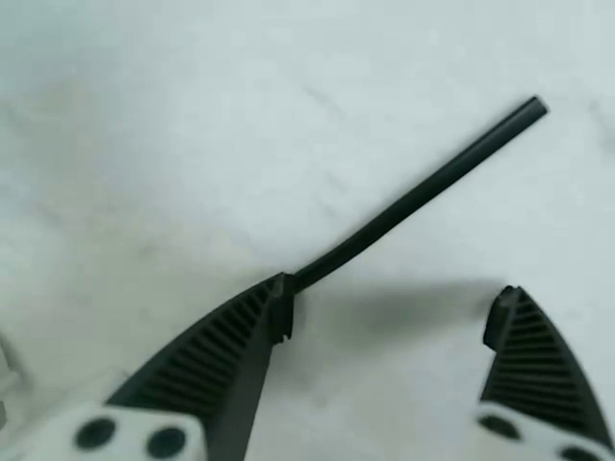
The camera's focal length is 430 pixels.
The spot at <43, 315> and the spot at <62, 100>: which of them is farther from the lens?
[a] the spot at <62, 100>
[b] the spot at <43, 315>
[b]
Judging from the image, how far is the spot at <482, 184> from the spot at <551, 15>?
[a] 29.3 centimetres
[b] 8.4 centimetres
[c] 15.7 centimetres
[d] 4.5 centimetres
[d]
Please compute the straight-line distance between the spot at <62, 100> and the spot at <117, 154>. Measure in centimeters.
1.9 centimetres.
